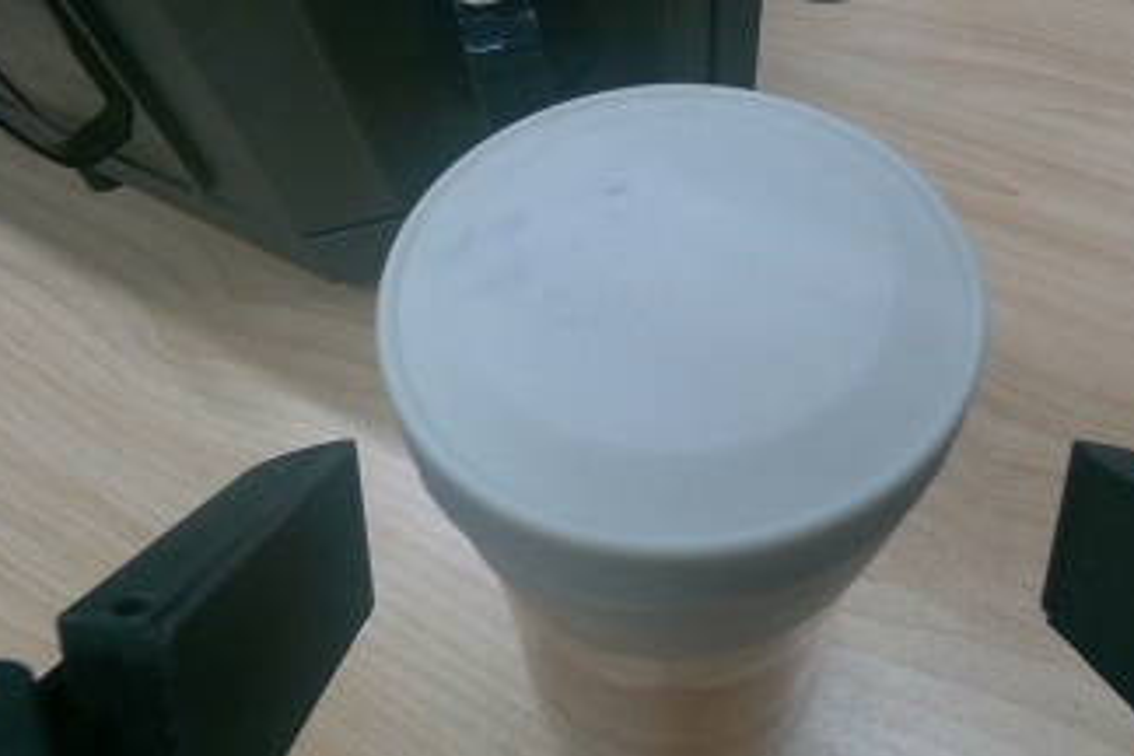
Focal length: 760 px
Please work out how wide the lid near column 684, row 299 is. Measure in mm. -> 50 mm
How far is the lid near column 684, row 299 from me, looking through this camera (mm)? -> 63 mm
